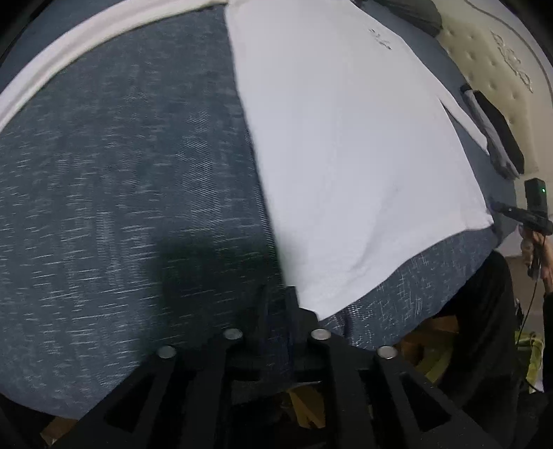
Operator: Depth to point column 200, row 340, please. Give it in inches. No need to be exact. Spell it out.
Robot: Five inches
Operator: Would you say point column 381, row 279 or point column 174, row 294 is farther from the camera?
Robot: Point column 381, row 279
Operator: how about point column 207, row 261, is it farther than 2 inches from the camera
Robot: Yes
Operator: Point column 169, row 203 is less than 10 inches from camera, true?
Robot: Yes
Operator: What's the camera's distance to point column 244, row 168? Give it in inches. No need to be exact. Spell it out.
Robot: Six inches
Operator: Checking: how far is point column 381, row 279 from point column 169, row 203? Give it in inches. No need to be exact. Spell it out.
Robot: Seven inches
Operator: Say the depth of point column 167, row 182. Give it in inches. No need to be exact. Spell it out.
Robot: Five inches
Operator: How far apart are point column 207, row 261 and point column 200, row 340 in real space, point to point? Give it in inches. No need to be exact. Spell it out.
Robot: Two inches
